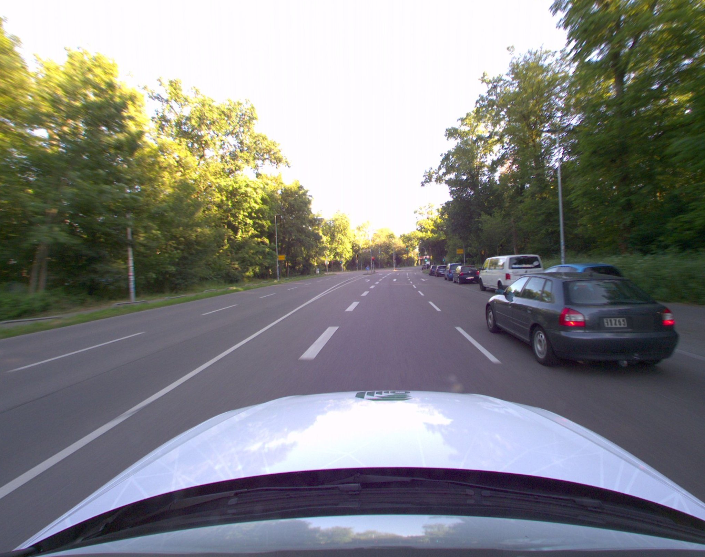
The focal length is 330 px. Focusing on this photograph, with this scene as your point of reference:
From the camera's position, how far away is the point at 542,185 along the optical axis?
2590 centimetres

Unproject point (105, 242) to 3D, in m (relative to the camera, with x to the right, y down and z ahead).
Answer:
(-12.91, -1.93, 18.70)

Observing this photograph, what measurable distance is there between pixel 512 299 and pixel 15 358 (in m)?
9.30

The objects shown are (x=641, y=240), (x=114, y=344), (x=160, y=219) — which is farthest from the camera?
(x=160, y=219)

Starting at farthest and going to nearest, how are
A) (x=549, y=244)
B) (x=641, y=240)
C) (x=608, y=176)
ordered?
(x=549, y=244)
(x=608, y=176)
(x=641, y=240)

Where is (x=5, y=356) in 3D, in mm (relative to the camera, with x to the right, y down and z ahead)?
(-6491, 1420, 6931)

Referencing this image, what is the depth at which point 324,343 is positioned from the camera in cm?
680

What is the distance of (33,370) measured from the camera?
573 cm

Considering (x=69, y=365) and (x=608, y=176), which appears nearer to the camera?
(x=69, y=365)

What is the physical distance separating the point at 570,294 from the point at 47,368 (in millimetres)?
8020

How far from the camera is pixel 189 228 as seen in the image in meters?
23.4

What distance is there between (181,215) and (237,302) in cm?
1237

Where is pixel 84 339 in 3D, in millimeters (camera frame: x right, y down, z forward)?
(-6118, 1359, 8302)

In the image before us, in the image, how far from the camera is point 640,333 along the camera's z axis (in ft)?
11.3

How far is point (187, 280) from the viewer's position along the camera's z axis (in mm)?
24091

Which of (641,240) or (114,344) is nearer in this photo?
(114,344)

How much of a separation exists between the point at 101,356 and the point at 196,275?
1959 cm

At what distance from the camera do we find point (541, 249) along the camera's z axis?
27756 millimetres

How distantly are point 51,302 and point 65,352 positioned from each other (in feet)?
34.8

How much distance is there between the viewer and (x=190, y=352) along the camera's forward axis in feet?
21.1

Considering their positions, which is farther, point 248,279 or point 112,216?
point 248,279

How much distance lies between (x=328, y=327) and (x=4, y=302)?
501 inches

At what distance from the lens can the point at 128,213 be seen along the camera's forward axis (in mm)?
18451
